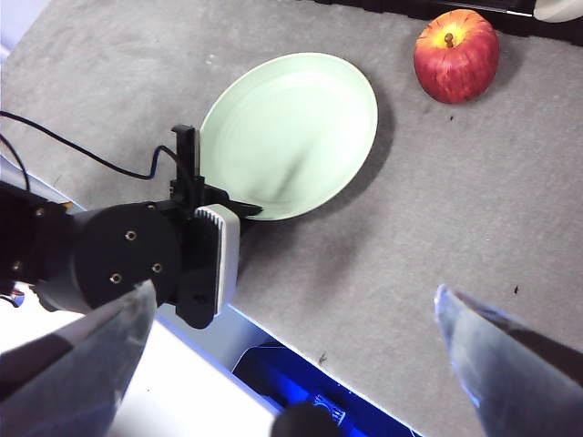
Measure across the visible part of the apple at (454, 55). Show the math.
Actual size ≈ 6.8 cm
Opposite edges: (414, 55), (498, 55)
Size in the image = 498 − 414 = 84 px
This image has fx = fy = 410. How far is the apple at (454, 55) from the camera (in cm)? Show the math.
Depth = focal length × actual size / size in the image = 410 × 6.8 / 84 = 33.2 cm
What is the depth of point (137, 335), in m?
0.116
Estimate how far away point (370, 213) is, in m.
0.382
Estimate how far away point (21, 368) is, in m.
0.080
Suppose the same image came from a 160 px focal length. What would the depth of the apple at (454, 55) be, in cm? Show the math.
Depth = focal length × actual size / size in the image = 160 × 6.8 / 84 = 13.0 cm
